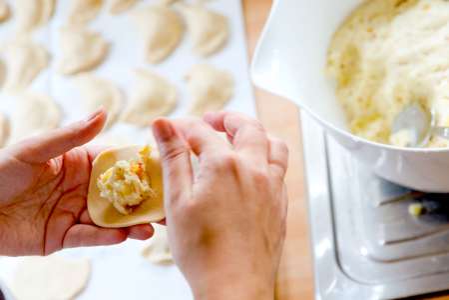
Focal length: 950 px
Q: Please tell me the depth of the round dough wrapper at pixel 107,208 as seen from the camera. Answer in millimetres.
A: approx. 788 millimetres
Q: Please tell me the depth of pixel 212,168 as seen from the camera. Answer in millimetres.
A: approx. 642 millimetres
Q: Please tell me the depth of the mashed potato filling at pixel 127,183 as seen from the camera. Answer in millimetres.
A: approx. 770 millimetres
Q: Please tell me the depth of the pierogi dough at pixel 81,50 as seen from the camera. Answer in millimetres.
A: approx. 1041 millimetres
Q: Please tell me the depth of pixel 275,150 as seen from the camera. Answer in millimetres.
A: approx. 684 millimetres
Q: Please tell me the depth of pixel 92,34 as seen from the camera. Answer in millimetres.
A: approx. 1053 millimetres
